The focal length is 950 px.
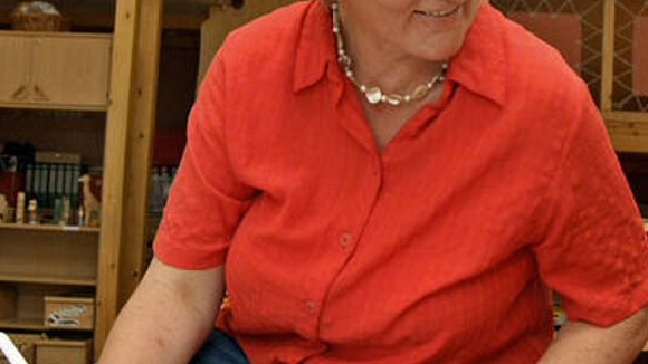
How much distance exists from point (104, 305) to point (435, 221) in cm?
324

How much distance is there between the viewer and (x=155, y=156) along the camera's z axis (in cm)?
524

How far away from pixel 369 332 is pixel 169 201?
35 centimetres

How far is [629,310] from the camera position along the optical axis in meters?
1.14

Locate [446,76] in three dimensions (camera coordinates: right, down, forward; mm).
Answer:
(155, -133, 1195)

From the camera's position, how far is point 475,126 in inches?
45.9

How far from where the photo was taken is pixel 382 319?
113 cm

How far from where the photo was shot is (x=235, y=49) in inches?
51.1

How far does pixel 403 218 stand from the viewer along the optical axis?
45.3 inches

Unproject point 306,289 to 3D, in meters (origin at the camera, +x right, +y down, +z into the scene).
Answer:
(-0.02, 0.13, 1.16)

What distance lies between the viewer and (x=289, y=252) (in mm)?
1198

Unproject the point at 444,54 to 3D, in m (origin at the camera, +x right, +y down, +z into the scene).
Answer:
(0.14, -0.15, 1.14)

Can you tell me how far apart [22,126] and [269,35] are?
4.04 m

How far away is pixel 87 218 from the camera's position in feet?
14.5

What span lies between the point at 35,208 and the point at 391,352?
3.74 m

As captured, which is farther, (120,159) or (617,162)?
(120,159)

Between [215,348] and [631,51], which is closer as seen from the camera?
[215,348]

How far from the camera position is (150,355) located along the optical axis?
118cm

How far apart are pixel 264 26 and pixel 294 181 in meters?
0.24

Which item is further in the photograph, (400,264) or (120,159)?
(120,159)

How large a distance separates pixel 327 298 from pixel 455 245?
167 millimetres
